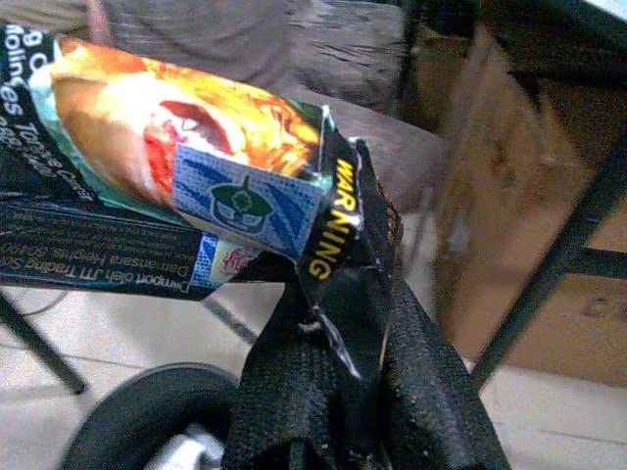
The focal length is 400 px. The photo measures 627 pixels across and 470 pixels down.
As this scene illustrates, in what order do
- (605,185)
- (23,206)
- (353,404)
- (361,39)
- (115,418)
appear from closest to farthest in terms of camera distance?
(353,404), (23,206), (605,185), (115,418), (361,39)

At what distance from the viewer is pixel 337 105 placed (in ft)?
2.554

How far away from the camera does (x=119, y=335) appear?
840 mm

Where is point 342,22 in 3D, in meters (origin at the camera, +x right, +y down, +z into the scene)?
(0.080, -0.586, 1.129)

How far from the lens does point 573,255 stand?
0.412 meters

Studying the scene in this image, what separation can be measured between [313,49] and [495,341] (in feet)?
2.547

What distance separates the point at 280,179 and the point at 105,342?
0.913 meters

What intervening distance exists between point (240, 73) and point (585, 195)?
0.600m

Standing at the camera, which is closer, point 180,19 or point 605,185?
point 605,185

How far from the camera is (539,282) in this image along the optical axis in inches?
17.64

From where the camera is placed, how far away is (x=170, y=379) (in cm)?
56.3

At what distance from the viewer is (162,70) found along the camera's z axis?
0.202 feet

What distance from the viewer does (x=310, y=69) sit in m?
0.916

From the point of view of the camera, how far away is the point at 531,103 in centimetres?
60.4

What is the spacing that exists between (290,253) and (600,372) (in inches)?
38.38

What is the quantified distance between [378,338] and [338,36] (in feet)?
3.632

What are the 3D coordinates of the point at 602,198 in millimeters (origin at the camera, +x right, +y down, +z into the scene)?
(265, -29, 369)

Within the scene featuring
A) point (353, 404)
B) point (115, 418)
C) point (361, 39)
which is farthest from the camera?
point (361, 39)

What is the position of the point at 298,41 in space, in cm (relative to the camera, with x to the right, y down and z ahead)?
(-4.0, -47.3, 100.7)

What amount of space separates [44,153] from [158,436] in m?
0.667

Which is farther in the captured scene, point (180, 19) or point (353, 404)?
point (180, 19)

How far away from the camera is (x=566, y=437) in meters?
0.749

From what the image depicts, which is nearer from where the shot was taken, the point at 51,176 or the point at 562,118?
the point at 51,176
